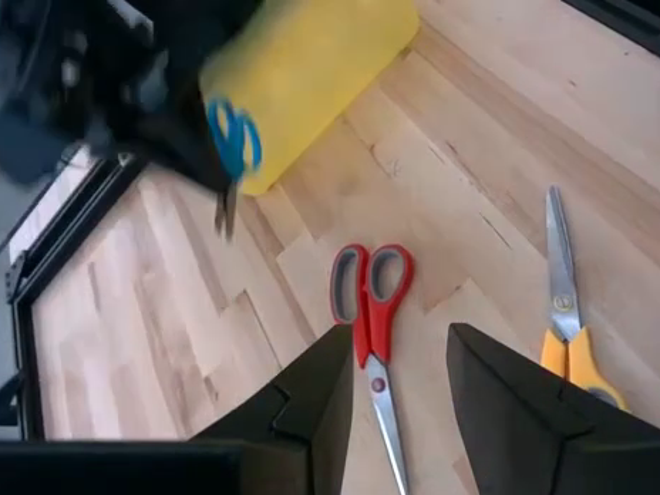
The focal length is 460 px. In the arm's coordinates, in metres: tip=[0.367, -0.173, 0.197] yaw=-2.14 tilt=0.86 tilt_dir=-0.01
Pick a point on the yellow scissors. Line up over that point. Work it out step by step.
Yellow scissors: pixel (566, 357)
Spot straight below the gripper: (562, 392)
Offset right in the image ≈ 0.006 m
Offset up in the image ≈ 0.020 m
Image right, in the arm's axes = (cos(yaw), sin(yaw)) = (cos(-2.14), sin(-2.14)) = (-0.539, -0.842)
Image up, in the arm's axes = (-sin(yaw), cos(yaw)) = (0.842, -0.539)
Move = offset right * image right + offset up * image up = 0.006 * (-0.539, -0.842) + 0.020 * (0.842, -0.539) = (0.014, -0.016) m
Target = tip + move = (0.367, -0.173) + (0.014, -0.016) = (0.381, -0.189) m
Distance to move = sqrt(0.014^2 + (-0.016)^2) = 0.021 m
Lined up before the move (within 0.02 m)? 0.021 >= 0.02, so no
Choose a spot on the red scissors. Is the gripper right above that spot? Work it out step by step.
Red scissors: pixel (367, 310)
Spot straight below the gripper: (562, 392)
Offset right in the image ≈ -0.134 m
Offset up in the image ≈ 0.066 m
Image right, in the arm's axes = (cos(yaw), sin(yaw)) = (cos(-2.14), sin(-2.14)) = (-0.539, -0.842)
Image up, in the arm's axes = (-sin(yaw), cos(yaw)) = (0.842, -0.539)
Move = offset right * image right + offset up * image up = -0.134 * (-0.539, -0.842) + 0.066 * (0.842, -0.539) = (0.128, 0.077) m
Target = tip + move = (0.367, -0.173) + (0.128, 0.077) = (0.495, -0.096) m
Distance to move = sqrt(0.128^2 + 0.077^2) = 0.149 m
Lined up (within 0.02 m)? 0.149 >= 0.02, so no
